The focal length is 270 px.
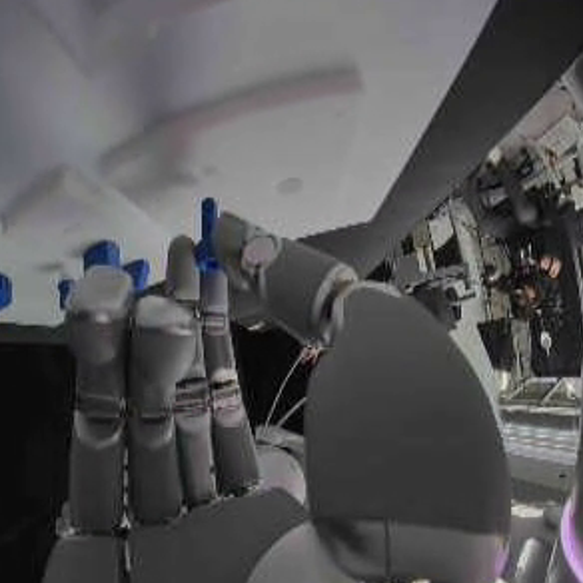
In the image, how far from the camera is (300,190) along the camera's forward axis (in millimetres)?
169

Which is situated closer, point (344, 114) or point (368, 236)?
point (344, 114)

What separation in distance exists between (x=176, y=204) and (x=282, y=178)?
0.196ft

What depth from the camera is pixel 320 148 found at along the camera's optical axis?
13.4cm

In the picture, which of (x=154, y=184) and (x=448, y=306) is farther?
(x=448, y=306)

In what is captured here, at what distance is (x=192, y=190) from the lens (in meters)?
0.13

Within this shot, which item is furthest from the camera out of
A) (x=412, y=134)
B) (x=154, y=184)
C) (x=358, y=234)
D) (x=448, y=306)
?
(x=448, y=306)

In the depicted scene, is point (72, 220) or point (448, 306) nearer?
point (72, 220)

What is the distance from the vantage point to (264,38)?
0.07m

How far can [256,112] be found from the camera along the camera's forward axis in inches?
3.86

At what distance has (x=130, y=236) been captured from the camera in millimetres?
147

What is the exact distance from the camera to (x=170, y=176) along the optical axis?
0.372ft

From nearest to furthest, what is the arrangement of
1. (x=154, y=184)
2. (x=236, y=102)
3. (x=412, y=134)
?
(x=236, y=102) → (x=154, y=184) → (x=412, y=134)

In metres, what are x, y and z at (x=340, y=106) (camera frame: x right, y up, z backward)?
(0.022, 0.066, -0.109)

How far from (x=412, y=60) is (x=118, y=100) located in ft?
0.36

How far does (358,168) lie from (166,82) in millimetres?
121

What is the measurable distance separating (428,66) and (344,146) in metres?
0.06

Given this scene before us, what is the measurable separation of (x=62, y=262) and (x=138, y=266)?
0.06 metres

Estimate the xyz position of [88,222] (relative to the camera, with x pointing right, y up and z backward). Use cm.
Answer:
(-10.9, 3.4, -11.9)

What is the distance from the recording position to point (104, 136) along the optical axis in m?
0.08

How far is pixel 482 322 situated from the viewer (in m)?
2.71

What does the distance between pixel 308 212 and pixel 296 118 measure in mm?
98

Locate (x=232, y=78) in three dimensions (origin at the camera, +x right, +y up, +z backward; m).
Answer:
(-0.019, 0.061, -0.084)
